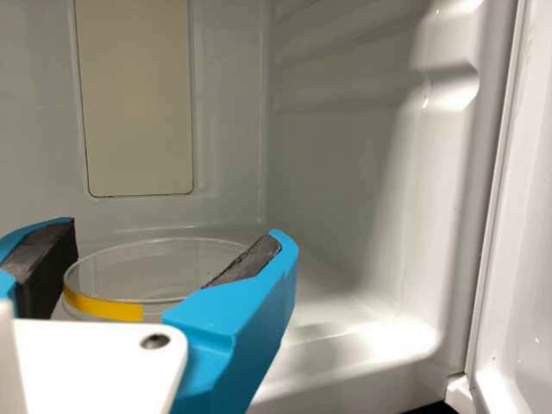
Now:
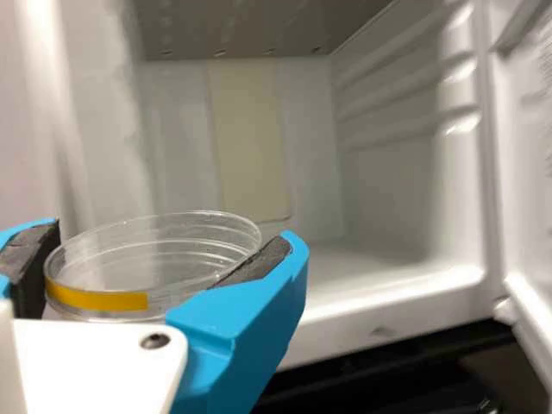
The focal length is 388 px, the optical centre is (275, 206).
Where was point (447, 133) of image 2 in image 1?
[420, 107]
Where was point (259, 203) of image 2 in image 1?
[148, 168]
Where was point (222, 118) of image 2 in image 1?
[98, 36]
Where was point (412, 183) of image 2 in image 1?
[356, 174]
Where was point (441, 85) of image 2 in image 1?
[424, 25]
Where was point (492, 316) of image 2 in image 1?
[441, 400]
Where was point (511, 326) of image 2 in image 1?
out of view
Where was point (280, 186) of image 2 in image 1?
[182, 149]
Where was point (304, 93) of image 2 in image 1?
[228, 19]
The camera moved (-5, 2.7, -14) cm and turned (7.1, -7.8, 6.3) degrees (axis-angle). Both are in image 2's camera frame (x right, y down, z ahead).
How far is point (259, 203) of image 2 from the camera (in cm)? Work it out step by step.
Same point in image 1: (148, 168)
Lens distortion: small
With the camera's turn undone = (148, 168) rotated by (-7.1, 7.8, -6.3) degrees = (204, 227)
Shift in x = 204 - 259 = -55 px
Pixels from centre = 204 - 275 = -71 px
Depth = (focal length * move right - pixels from centre * move ahead) / shift = (388 * (-5) - (-71) * (-14)) / (-55) = (-1940 - 994) / (-55) = -2934 / (-55) = 53.3 cm
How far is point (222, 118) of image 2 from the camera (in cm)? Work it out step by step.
Same point in image 1: (98, 36)
Lens distortion: small
With the camera's turn undone = (98, 36) rotated by (-7.1, 7.8, -6.3) degrees = (151, 113)
Shift in x = 151 - 222 = -71 px
Pixels from centre = 151 - 275 = -124 px
Depth = (focal length * move right - pixels from centre * move ahead) / shift = (388 * (-5) - (-124) * (-14)) / (-71) = (-1940 - 1736) / (-71) = -3676 / (-71) = 51.8 cm
